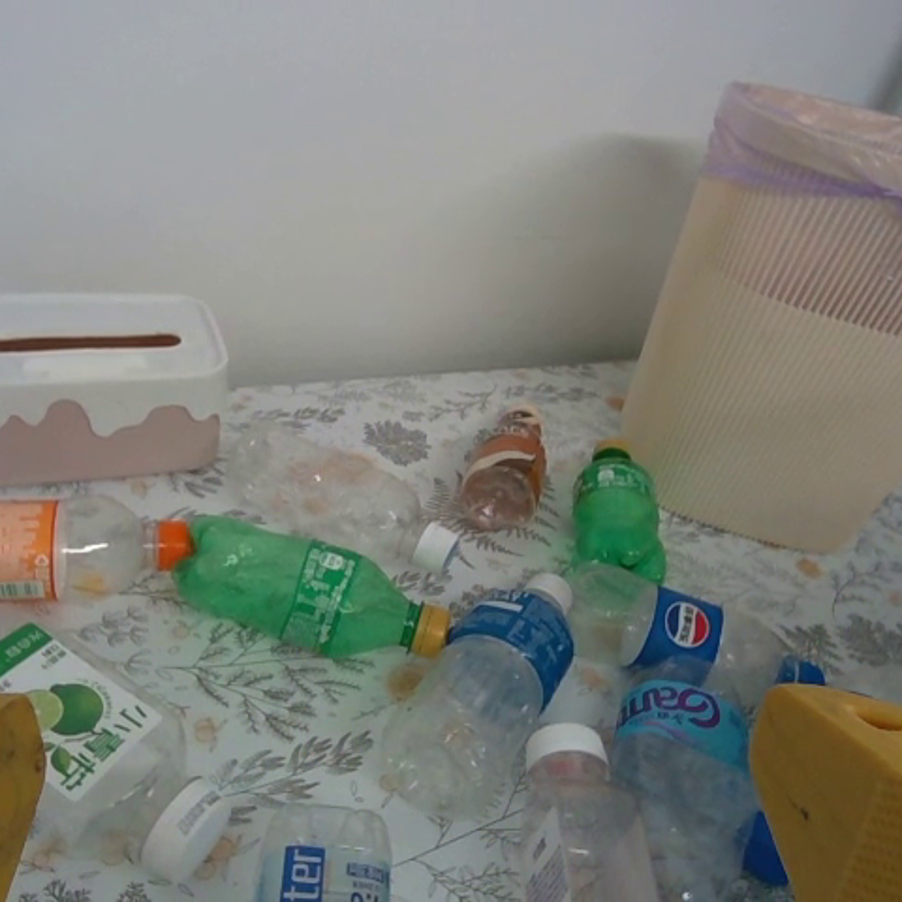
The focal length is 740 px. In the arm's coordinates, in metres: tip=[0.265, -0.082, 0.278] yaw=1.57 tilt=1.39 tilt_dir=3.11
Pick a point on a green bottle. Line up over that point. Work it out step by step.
Green bottle: pixel (305, 587)
Where the gripper would land: below the image
Error right in the image ≈ -0.013 m
Error up in the image ≈ 0.234 m
Image right, in the arm's axes = (cos(yaw), sin(yaw)) = (cos(1.57), sin(1.57)) = (0.001, 1.000)
Image up, in the arm's axes = (-sin(yaw), cos(yaw)) = (-1.000, 0.001)
Move = error right × image right + error up × image up = -0.013 × (0.001, 1.000) + 0.234 × (-1.000, 0.001) = (-0.234, -0.013) m
Goal = tip + move = (0.265, -0.082) + (-0.234, -0.013) = (0.031, -0.095) m
Distance to move = √((-0.234)² + (-0.013)²) = 0.234 m
Already lined up (within 0.02 m)? 0.234 ≥ 0.02, so no
